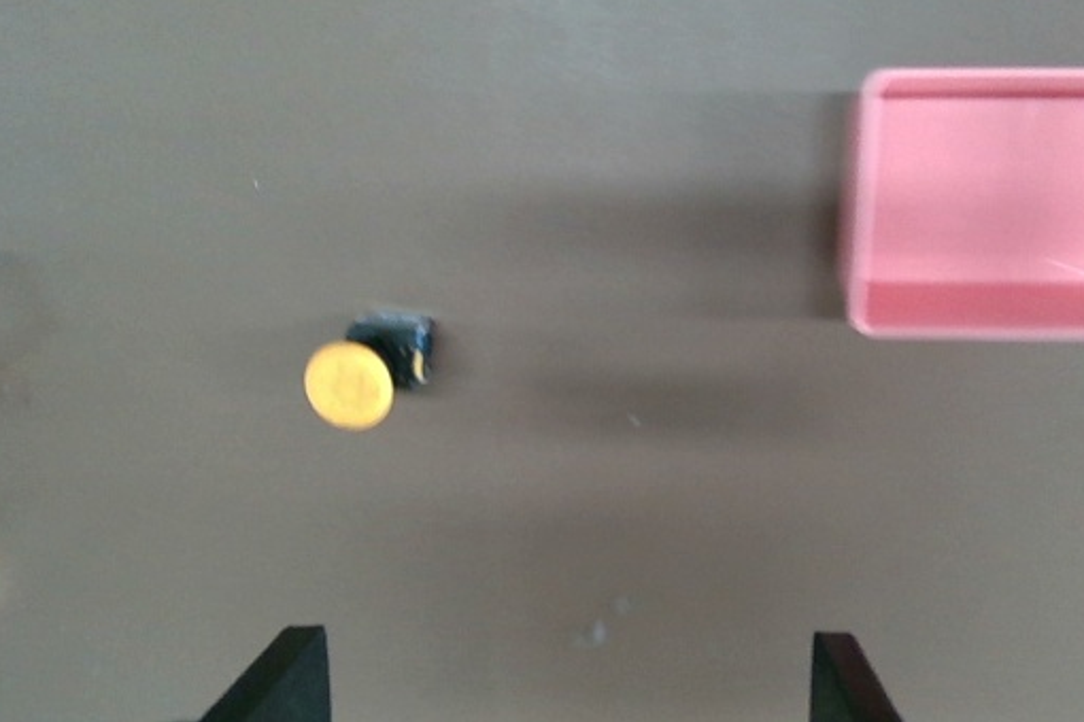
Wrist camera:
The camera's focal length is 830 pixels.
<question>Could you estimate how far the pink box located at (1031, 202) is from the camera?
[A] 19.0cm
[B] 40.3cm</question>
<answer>B</answer>
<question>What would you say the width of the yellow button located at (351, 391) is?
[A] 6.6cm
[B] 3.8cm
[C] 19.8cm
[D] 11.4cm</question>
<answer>B</answer>
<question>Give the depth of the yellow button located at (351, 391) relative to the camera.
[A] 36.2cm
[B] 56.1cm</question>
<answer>A</answer>
